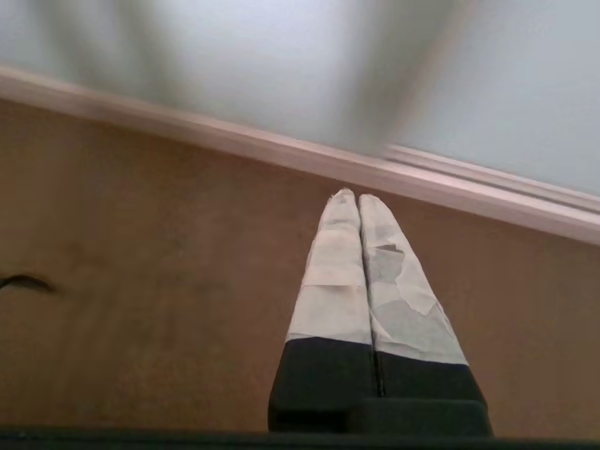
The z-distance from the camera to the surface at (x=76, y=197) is 76.6 cm.
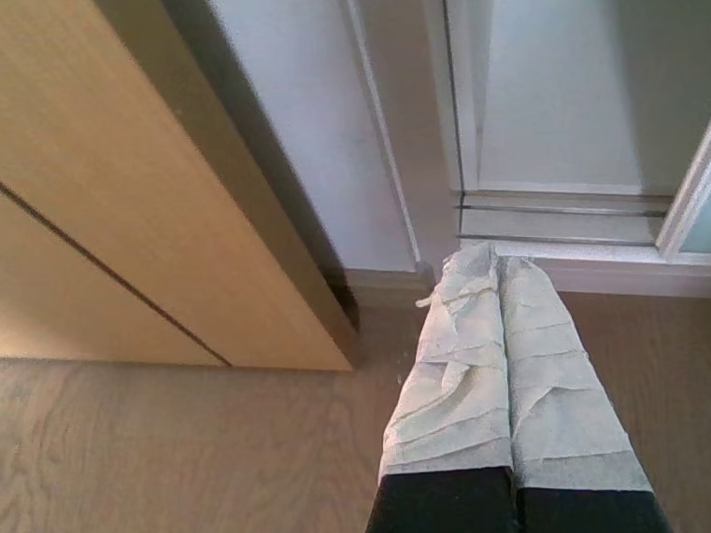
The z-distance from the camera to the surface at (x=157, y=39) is 32.2 cm.
